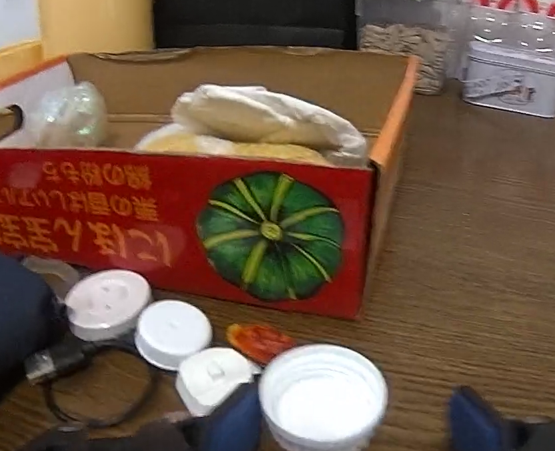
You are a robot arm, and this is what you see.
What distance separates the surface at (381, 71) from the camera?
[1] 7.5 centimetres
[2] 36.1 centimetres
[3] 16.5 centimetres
2
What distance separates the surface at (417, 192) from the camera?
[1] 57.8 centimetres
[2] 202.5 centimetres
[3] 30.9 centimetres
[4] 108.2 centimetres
3
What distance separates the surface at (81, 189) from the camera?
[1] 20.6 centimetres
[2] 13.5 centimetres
1
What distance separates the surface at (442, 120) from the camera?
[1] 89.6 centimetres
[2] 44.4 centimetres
2
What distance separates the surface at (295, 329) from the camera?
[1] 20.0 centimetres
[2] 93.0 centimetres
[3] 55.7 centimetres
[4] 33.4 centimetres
1
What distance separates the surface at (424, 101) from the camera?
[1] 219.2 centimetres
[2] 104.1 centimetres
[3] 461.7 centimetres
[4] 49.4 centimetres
4
